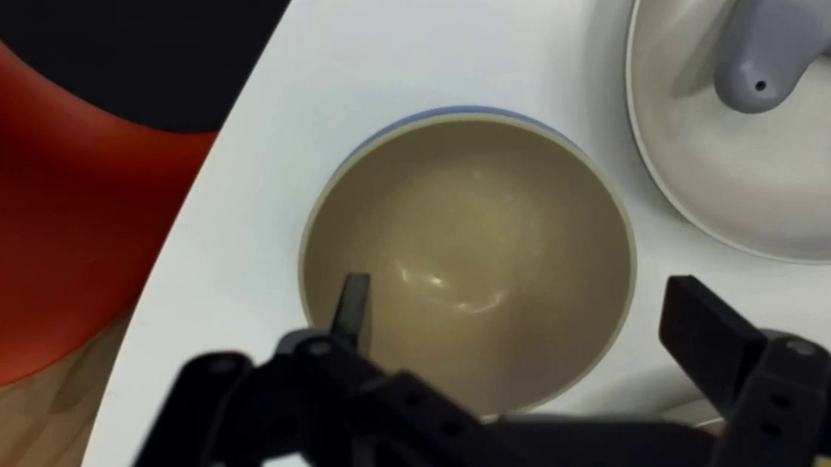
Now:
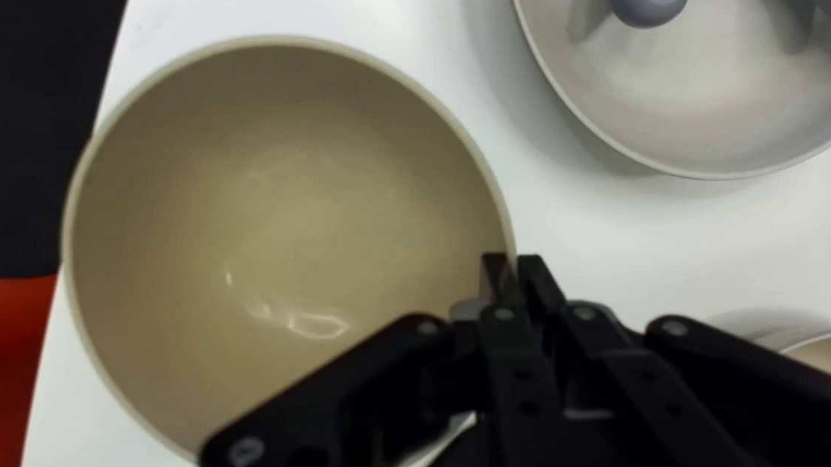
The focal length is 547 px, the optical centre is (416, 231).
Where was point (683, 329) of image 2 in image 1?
on the gripper
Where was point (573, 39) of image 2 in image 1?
[676, 93]
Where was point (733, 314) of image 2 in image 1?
hidden
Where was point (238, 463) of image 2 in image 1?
on the gripper
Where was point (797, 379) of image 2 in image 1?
on the gripper
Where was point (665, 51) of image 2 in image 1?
[761, 125]
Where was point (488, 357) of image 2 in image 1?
on the gripper
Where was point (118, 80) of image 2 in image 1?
[285, 29]
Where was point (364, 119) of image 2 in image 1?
[468, 130]
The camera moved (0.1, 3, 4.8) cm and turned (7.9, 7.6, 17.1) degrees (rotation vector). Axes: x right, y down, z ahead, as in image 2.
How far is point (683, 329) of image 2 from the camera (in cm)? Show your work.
Same point in image 1: it moves with the camera, so can't triangulate
Estimated depth ≈ 11.9 cm
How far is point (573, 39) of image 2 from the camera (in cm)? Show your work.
Same point in image 1: (676, 93)
Lens distortion: small
With the camera's turn undone = (676, 93) rotated by (-7.9, -7.6, -17.1) degrees = (550, 120)
Disparity in y = 120 − 39 = 81 px
Pixels from centre = 120 − 231 = -111 px
Depth = (focal length × move down − pixels from centre × move ahead) / disparity = (547 × 3 − (-111) × 4.8) / 81 = (1641 − (-532.8)) / 81 = 2173.8 / 81 = 26.8 cm
